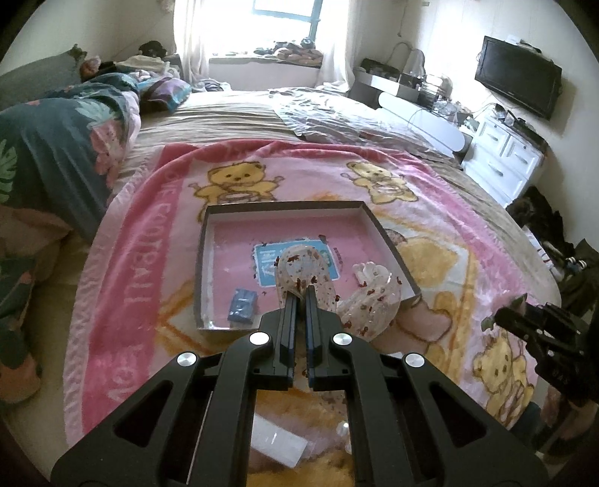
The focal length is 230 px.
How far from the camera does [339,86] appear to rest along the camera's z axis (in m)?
2.246

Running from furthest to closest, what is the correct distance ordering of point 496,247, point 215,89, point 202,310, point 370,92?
1. point 370,92
2. point 215,89
3. point 496,247
4. point 202,310

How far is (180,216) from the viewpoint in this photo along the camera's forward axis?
395mm

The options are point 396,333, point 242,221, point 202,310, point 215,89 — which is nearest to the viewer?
point 202,310

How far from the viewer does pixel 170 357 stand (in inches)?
8.99

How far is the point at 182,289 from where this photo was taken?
29.8 cm

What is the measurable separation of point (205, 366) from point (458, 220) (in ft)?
2.157

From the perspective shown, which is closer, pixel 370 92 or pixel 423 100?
pixel 423 100

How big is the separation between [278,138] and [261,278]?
1.850 feet

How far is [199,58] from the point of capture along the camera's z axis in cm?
164.9

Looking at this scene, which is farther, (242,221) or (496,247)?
(496,247)

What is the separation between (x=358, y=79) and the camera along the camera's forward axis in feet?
7.221

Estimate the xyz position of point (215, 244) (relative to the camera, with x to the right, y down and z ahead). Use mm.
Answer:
(-137, 2, 362)

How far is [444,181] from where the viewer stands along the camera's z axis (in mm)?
679

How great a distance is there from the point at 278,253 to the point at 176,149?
42.2 centimetres

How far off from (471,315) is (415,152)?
2.449 feet

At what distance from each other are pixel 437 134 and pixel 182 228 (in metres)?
1.938

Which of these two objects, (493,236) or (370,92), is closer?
(493,236)

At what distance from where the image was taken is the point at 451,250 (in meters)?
0.436

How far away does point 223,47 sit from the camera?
183.6 cm

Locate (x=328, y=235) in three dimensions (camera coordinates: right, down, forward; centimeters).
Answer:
(5.1, -1.5, 41.3)

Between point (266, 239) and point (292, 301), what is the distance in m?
0.285

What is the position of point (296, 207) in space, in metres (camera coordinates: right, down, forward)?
(-0.006, -0.065, 0.421)
